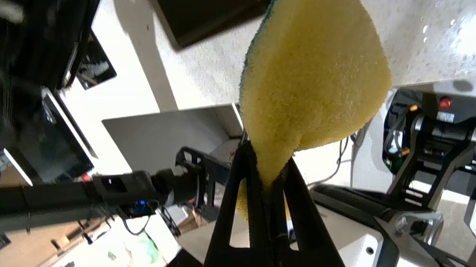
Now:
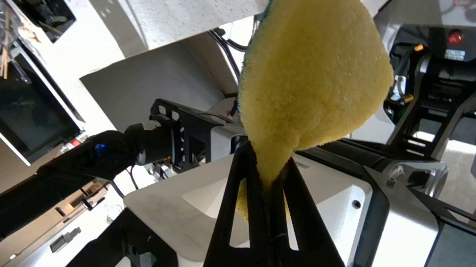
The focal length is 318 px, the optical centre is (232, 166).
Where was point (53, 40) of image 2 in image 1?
[86, 88]
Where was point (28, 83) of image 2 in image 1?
[53, 123]
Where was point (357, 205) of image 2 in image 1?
[371, 252]
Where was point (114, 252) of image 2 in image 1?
out of view
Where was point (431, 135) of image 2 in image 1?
[427, 186]
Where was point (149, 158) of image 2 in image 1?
[176, 199]
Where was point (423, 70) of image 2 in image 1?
[417, 127]
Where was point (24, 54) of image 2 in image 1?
[51, 98]
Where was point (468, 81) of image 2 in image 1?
[458, 140]
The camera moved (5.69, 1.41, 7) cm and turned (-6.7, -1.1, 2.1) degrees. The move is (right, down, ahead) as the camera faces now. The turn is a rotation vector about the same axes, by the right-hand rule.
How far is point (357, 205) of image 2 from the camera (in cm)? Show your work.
Match in image 1: (371, 252)
Lens distortion: small
Corrected for the turn = (371, 252) rotated by (6.7, 1.1, -2.1) degrees = (377, 209)
Shift in x = 377 - 357 = 20 px
Pixels from centre = 377 - 232 = 145 px
Depth = (focal length * move right - pixels from centre * move ahead) / shift = (318 * 5.69 - 145 * 7) / 20 = (1809.42 - 1015) / 20 = 794.42 / 20 = 39.7 cm
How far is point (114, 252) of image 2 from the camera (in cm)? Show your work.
Match in image 1: out of view, so can't triangulate
Depth by eye ≈ 31.3 cm
